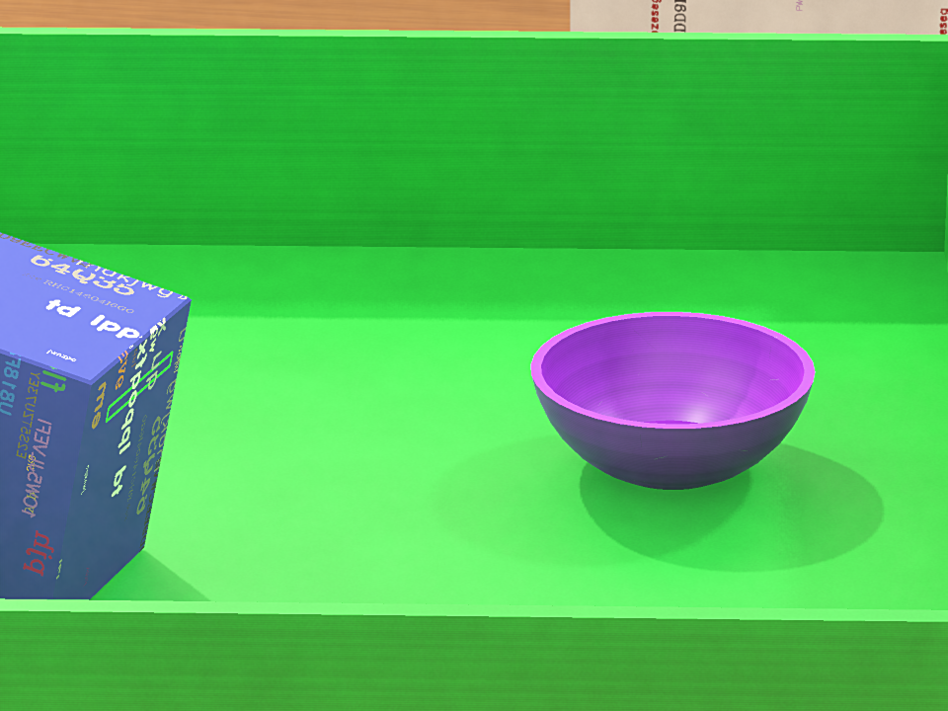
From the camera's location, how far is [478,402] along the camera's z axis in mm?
1281

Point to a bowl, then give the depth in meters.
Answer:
[671, 389], 1.264 meters

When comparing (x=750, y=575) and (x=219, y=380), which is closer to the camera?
(x=750, y=575)

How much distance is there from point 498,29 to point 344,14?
0.443 feet

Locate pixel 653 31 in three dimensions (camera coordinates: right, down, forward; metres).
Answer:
(0.124, -0.225, 2.986)

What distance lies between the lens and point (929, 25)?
2.957m

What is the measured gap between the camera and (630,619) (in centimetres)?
100.0

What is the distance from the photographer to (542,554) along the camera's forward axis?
118.9 cm

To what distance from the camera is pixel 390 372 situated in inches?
51.21

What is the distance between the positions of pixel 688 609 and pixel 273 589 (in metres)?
0.198

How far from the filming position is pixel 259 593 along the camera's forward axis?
3.833 ft

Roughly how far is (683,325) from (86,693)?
0.308 m

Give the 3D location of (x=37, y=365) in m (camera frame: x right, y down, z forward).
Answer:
(-0.112, 0.003, 1.106)

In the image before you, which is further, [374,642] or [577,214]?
[577,214]

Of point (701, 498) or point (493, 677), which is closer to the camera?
point (493, 677)

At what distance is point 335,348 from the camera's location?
131.8 centimetres

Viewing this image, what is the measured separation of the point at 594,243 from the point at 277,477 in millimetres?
194

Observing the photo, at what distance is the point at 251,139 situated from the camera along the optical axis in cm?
137.7
